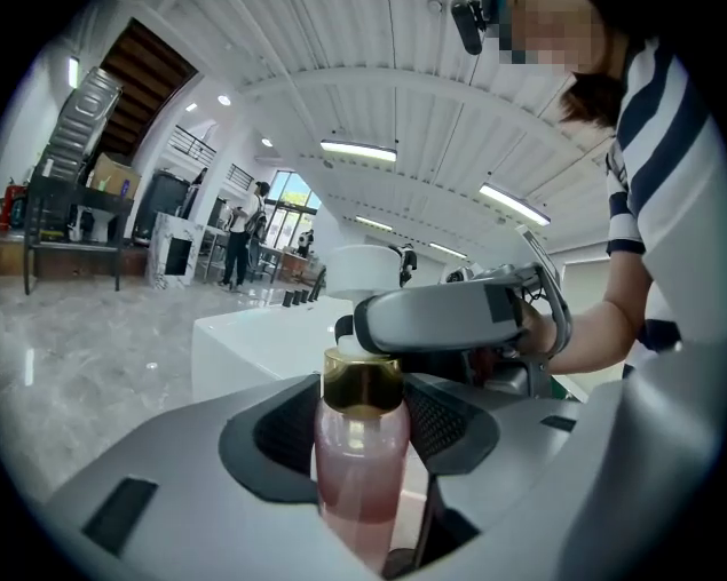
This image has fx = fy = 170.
**Question:** Okay, the spot at (202, 270) versus the spot at (402, 174): which one's closer to the camera?
**Answer:** The spot at (202, 270)

**Question:** Could you estimate how far the spot at (395, 146) is from the camera? Give it in m.
**Answer:** 2.10 meters

**Question:** quick q: the spot at (216, 237) farther from cam than the spot at (457, 344)? True or false?
**Answer:** True

**Question:** What distance separates the spot at (428, 230) from the camera? Give it in m.
**Answer:** 4.54 meters

**Question:** Find the distance between the spot at (413, 295) and the camera. Give it in m.
**Answer:** 0.07 meters

**Question:** How far is the spot at (457, 344) from the spot at (413, 295)? Give it in m.
**Answer:** 0.03 meters

